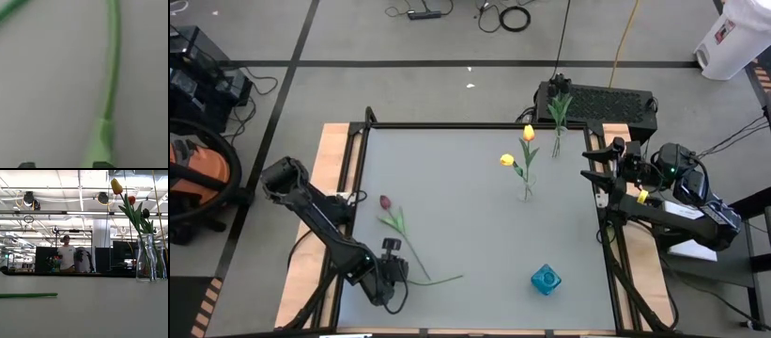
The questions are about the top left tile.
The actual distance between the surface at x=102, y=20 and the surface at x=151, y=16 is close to 1.9 centimetres.
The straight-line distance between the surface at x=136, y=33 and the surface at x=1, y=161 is 7.5 centimetres.
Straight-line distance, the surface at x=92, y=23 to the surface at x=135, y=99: 3.5 centimetres.
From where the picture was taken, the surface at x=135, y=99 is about 14.3 centimetres away.
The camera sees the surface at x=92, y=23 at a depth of 14.6 centimetres.
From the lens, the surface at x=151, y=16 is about 14.7 centimetres away.
